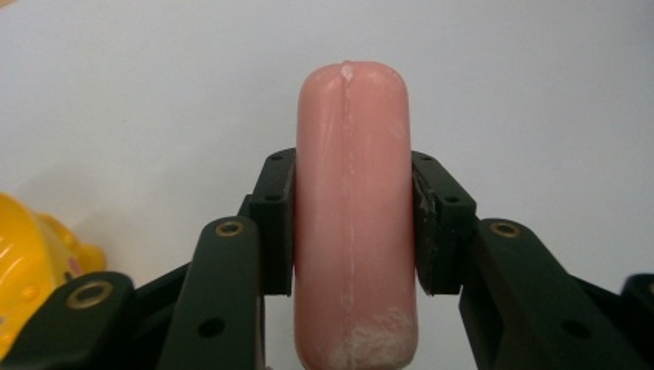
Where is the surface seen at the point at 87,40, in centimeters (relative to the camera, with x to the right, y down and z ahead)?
(-18.8, -11.3, 26.0)

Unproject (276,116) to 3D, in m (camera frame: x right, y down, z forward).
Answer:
(-0.036, -0.049, 0.239)

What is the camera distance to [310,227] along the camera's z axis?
2.95 inches

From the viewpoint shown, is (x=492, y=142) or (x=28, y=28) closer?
(x=492, y=142)

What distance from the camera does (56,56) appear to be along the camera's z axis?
255 mm

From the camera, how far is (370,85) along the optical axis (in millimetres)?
76

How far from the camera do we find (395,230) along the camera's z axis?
7.4cm

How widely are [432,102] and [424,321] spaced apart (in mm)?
149

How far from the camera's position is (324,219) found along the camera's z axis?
73 mm

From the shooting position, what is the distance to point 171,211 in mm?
214

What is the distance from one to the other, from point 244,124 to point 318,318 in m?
0.190

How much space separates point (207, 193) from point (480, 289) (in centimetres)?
18.7

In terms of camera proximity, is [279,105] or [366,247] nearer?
[366,247]

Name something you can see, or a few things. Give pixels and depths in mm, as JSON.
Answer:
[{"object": "toy", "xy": [34, 270], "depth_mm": 173}, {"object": "pink sausage", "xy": [353, 208], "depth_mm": 72}]

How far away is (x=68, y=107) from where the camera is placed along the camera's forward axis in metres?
0.240

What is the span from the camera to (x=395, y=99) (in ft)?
0.253

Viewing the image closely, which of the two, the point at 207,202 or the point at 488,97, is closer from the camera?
the point at 207,202

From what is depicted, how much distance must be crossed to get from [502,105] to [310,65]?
0.472ft
